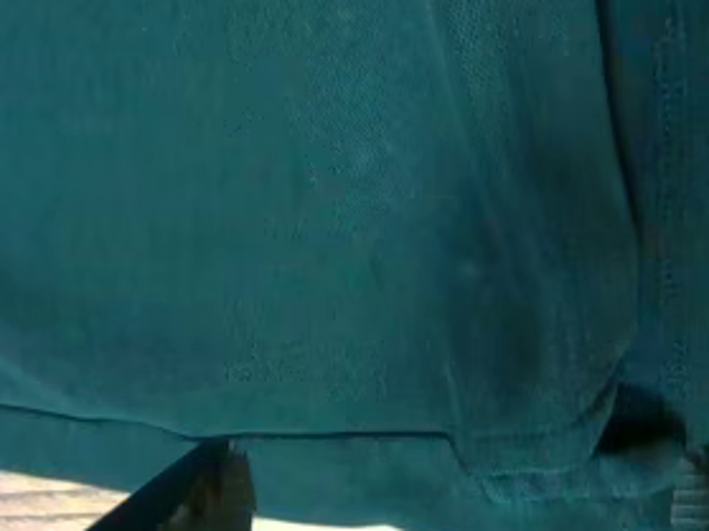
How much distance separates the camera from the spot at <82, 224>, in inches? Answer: 8.4 in
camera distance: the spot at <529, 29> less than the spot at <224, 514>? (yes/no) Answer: no
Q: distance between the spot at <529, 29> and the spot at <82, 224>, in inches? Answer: 4.9 in
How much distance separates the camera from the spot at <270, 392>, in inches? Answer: 8.3 in
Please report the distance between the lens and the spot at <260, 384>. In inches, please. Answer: 8.3 in
